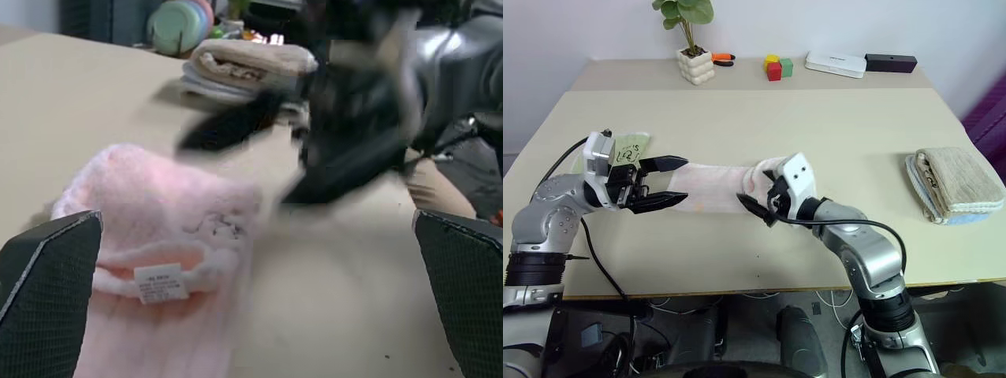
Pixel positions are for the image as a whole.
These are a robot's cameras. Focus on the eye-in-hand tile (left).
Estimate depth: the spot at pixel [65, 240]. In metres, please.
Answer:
0.080 metres or so.
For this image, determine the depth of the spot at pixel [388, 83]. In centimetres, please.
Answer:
The spot at pixel [388, 83] sits about 22.9 centimetres away.
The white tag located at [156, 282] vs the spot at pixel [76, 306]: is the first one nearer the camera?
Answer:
no
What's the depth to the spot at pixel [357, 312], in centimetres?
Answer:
Around 28.1 centimetres.
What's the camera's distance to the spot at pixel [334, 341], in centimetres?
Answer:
25.6 centimetres from the camera.
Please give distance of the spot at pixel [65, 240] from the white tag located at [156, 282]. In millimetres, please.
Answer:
approx 165 millimetres
